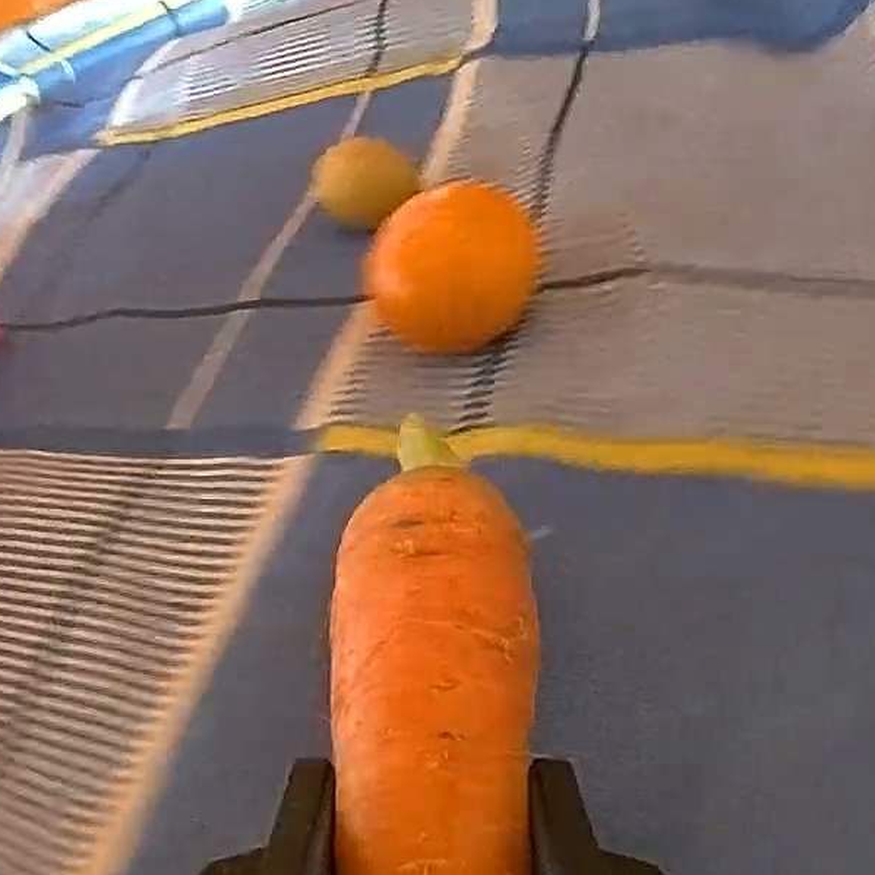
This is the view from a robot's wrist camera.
<question>Ranking the objects by how close they appear to the image's bottom edge, closest first, does the orange at <451, 259> rank above the carrot?</question>
<answer>No.</answer>
<question>If someone denied that the orange at <451, 259> is nearer the camera than the carrot, would they be wrong or right?</question>
<answer>Right.</answer>
<question>Starting at the camera, which would the arm touch after the longer straight move, the carrot or the orange at <451, 259>?</question>
<answer>The orange.</answer>
